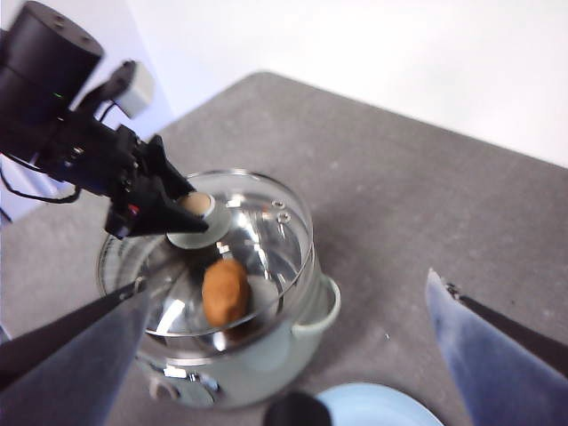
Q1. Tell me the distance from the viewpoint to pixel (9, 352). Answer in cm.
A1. 8 centimeters

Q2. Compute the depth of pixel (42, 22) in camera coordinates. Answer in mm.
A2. 291 millimeters

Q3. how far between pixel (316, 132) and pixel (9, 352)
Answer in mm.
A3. 793 millimeters

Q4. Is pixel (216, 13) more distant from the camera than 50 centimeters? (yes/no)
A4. Yes

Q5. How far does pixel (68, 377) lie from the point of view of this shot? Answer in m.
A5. 0.09 meters

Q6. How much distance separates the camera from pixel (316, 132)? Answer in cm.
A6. 84 centimeters

